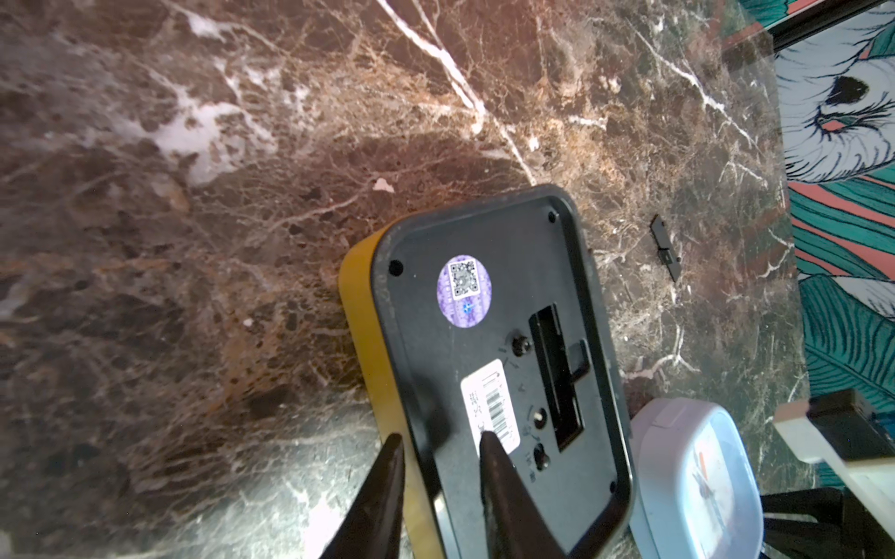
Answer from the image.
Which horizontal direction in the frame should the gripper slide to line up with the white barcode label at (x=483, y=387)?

right

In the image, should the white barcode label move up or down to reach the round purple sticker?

up

